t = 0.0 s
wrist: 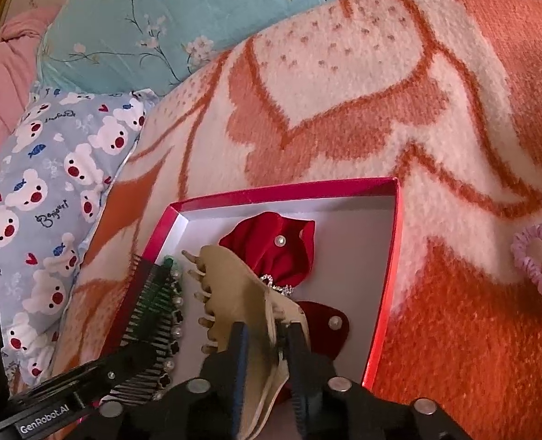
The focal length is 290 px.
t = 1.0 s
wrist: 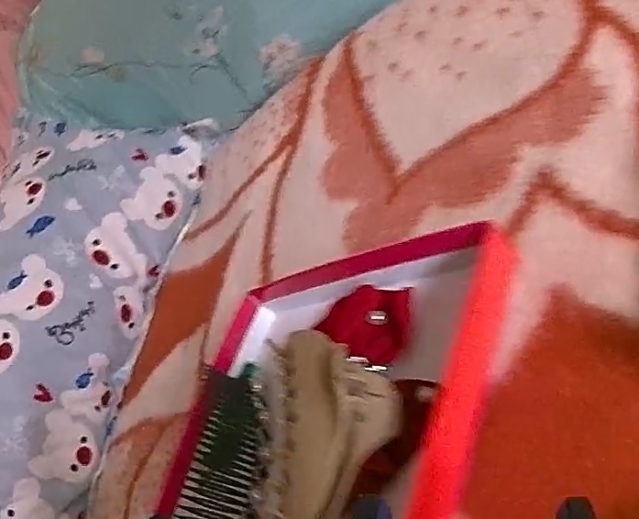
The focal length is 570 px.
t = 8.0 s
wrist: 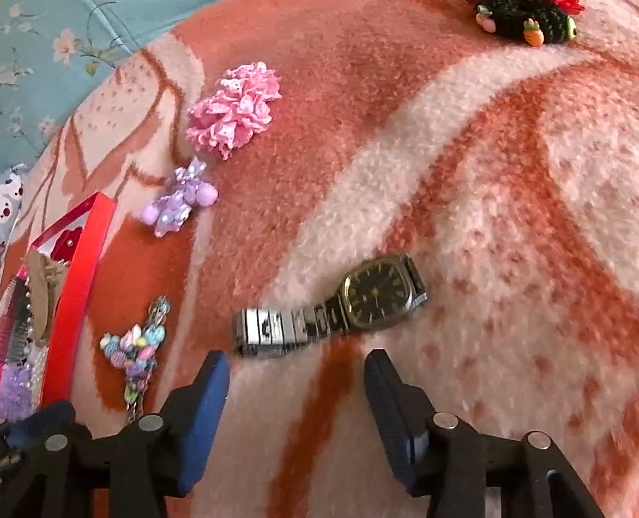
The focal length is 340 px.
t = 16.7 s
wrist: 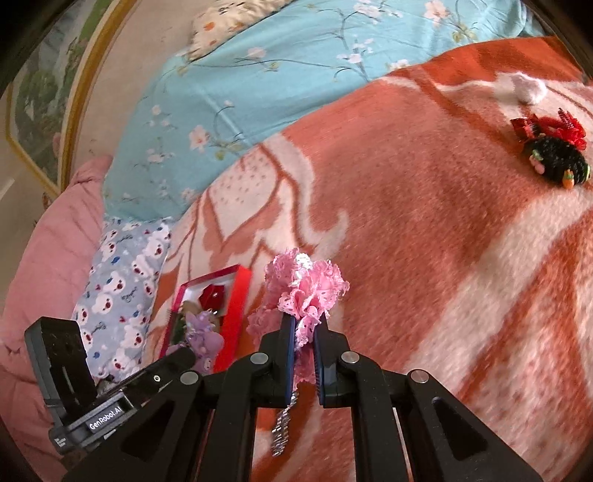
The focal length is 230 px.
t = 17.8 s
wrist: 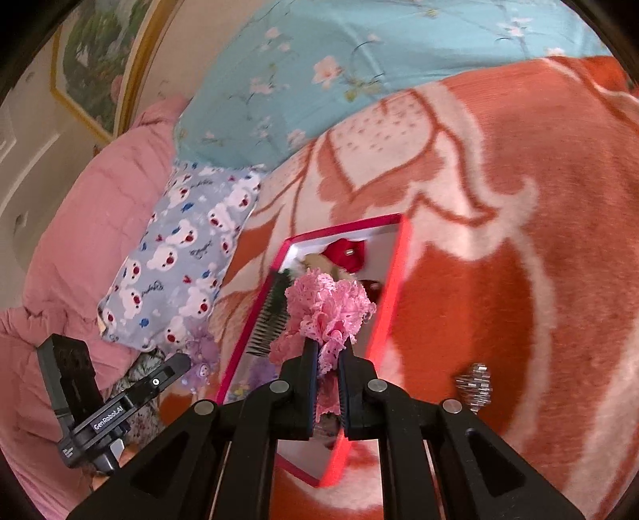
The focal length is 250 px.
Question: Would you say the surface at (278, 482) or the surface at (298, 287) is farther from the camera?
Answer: the surface at (278, 482)

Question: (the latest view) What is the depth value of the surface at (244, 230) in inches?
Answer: roughly 23.7 in

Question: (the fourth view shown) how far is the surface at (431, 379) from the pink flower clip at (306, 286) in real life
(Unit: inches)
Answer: roughly 2.9 in

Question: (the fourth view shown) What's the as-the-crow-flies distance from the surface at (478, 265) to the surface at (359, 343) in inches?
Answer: roughly 4.6 in

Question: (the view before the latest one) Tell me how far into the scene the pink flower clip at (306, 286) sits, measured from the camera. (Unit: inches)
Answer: roughly 4.4 in

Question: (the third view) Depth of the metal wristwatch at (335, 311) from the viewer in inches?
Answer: roughly 5.4 in

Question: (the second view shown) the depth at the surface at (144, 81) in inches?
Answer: roughly 24.9 in

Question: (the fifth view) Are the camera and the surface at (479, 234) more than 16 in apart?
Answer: nope

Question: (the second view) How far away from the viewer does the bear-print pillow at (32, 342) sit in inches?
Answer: roughly 19.8 in

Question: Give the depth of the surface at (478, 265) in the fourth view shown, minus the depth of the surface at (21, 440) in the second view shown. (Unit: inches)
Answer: -13.1 in

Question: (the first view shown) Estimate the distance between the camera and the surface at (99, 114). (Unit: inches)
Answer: roughly 16.3 in

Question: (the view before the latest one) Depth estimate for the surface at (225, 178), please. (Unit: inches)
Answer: roughly 18.3 in

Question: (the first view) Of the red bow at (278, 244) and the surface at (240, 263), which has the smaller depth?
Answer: the surface at (240, 263)

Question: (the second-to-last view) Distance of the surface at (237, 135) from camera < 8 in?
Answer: nope

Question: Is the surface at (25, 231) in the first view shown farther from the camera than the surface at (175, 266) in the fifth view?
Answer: nope

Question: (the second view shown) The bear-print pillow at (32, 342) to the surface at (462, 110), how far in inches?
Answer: roughly 17.1 in

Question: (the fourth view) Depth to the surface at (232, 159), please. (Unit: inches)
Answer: roughly 18.7 in

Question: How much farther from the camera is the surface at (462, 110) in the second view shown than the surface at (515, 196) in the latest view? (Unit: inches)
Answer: 6.7 in

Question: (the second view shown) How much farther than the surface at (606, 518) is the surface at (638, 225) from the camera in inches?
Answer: roughly 2.8 in

